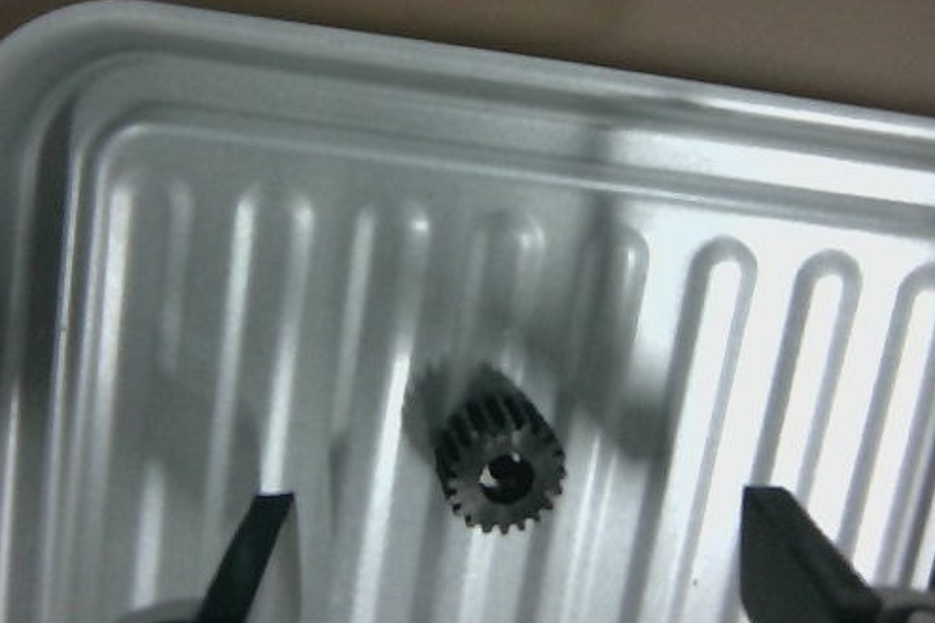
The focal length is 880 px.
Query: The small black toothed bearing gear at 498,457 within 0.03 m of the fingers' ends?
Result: yes
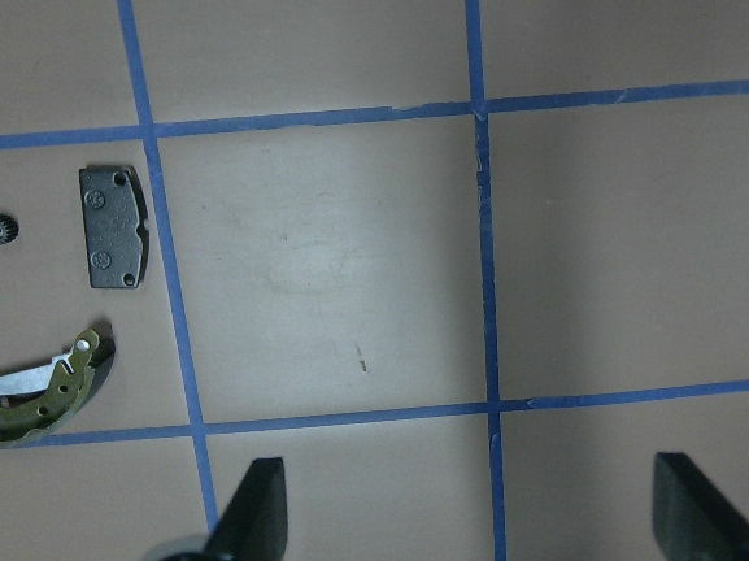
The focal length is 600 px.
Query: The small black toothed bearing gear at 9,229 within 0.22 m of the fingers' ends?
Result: no
